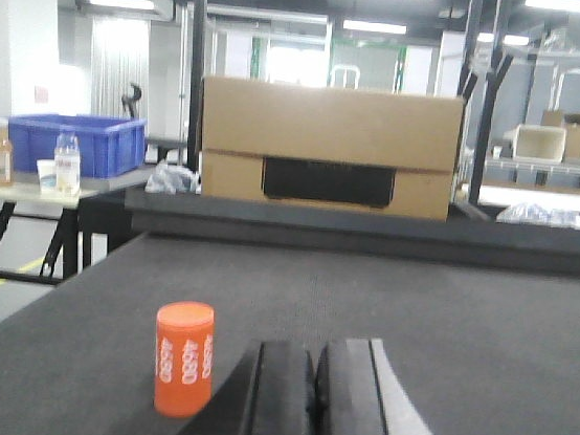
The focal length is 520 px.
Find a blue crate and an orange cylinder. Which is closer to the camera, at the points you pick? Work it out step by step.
Blue crate: pixel (84, 143), depth ≈ 151.3 cm
Orange cylinder: pixel (183, 357), depth ≈ 40.3 cm
Comparison: 40.3 < 151.3
Answer: orange cylinder
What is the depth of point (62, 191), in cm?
140.3
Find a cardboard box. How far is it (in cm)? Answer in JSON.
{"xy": [329, 148], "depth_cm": 92.4}
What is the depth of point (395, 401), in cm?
9.1
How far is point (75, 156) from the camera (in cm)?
139.1
